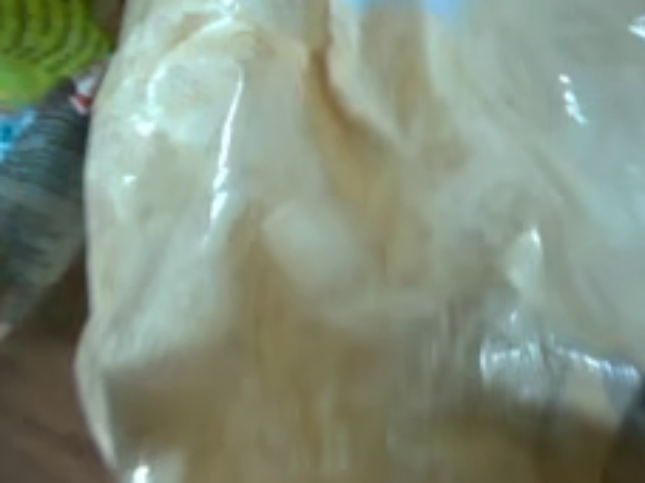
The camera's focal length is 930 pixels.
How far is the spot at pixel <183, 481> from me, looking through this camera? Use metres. 0.111 m.
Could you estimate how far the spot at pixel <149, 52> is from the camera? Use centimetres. 11.5 cm.
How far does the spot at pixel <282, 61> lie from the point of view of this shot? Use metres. 0.105 m.
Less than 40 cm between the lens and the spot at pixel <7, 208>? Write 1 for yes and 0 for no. 1
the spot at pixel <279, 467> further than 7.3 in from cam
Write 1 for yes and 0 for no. 0
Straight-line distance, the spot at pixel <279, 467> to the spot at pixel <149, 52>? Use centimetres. 5.3 cm.
